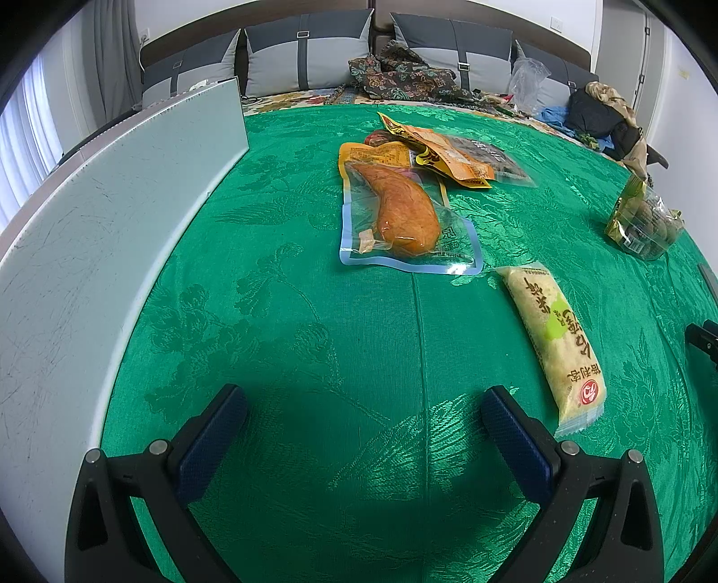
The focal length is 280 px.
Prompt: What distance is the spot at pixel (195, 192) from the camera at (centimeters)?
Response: Approx. 19.0 centimeters.

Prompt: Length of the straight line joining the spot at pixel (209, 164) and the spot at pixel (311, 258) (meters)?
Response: Approx. 0.157 meters.

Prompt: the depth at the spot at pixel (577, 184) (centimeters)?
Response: Approx. 25.0 centimeters.

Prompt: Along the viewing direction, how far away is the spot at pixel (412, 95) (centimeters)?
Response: Approx. 68.9 centimeters.

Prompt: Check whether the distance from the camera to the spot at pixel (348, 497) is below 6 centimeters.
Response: Nope.

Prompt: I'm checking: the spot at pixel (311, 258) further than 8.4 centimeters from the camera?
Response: Yep.

